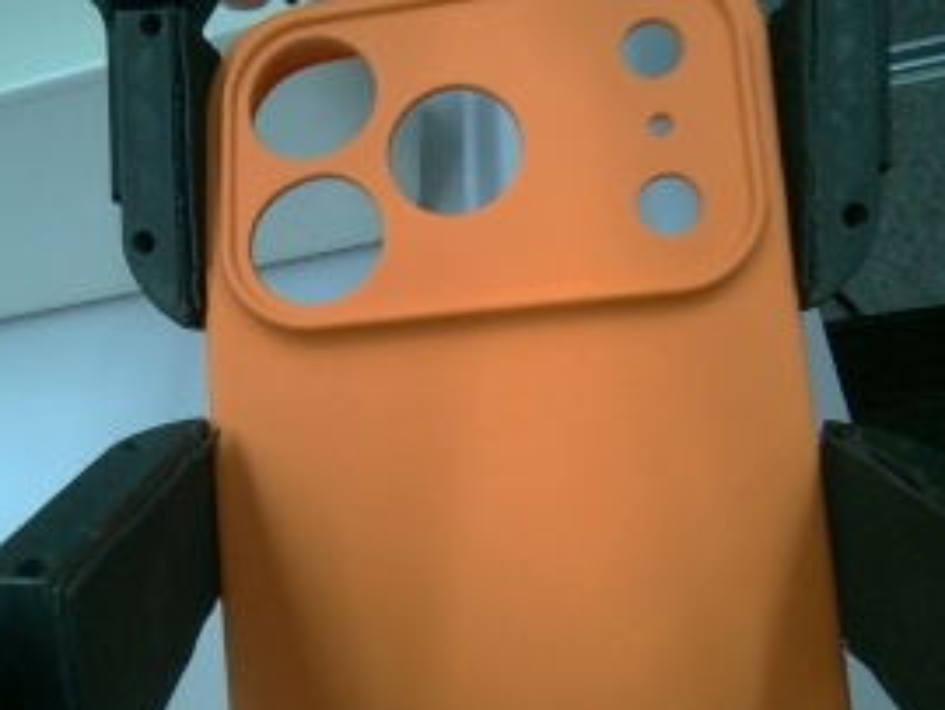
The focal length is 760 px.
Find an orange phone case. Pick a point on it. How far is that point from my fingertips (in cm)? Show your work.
Where the fingertips would meet: pixel (496, 470), depth ≈ 11.4 cm
Orange phone case: pixel (537, 638), depth ≈ 8.5 cm
Ahead = object depth - fingertip depth = 8.5 - 11.4 = -2.9 cm
Right of the fingertips ≈ 0.2 cm
Down from the fingertips ≈ 1.7 cm
Total distance = sqrt(ahead^2 + right^2 + down^2) = sqrt((-2.9)^2 + 0.2^2 + 1.7^2) = 3.4 cm
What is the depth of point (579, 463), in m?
0.09
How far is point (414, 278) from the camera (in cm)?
9.6
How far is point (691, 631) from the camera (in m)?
0.08
